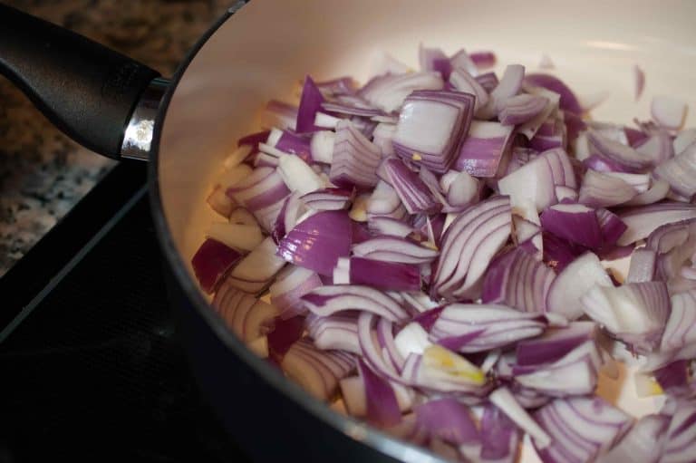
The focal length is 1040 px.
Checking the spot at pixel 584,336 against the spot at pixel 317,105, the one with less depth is the spot at pixel 584,336.
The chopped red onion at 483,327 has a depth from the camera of 309 millimeters.
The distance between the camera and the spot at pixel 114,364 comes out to 335 millimeters.
